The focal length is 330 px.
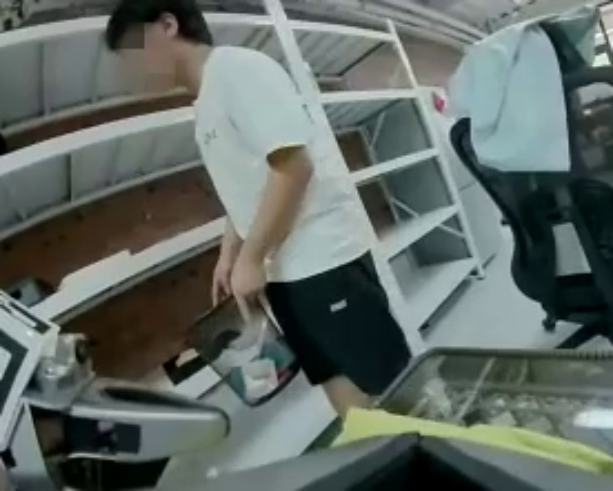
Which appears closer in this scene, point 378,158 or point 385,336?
point 385,336

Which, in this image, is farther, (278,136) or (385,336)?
(385,336)

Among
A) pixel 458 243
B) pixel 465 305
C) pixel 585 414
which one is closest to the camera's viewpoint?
pixel 585 414

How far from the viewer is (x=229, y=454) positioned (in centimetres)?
131.9

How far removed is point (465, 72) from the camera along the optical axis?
739 millimetres

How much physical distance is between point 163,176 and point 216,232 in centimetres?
75.7

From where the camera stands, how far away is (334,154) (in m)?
1.580

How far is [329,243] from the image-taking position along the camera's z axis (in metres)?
0.828

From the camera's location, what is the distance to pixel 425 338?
1789mm

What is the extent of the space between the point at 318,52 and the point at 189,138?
1.053 meters

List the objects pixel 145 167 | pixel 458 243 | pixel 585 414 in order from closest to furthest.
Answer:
pixel 585 414
pixel 145 167
pixel 458 243

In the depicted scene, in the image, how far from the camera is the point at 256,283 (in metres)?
0.862

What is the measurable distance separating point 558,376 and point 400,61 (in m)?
2.299

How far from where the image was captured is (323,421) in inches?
49.92

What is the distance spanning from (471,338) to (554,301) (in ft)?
2.713

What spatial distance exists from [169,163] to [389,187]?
5.210ft

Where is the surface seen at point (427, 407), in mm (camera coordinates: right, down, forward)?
(137, 198, 358)

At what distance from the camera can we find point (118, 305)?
5.108 ft

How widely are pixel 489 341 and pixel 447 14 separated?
397.6cm

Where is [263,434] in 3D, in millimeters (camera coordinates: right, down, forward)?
(-223, 790, 1358)

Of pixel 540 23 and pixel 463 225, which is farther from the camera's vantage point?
pixel 463 225

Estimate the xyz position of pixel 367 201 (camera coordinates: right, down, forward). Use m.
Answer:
(0.439, -0.335, 2.483)

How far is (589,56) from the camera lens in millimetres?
556
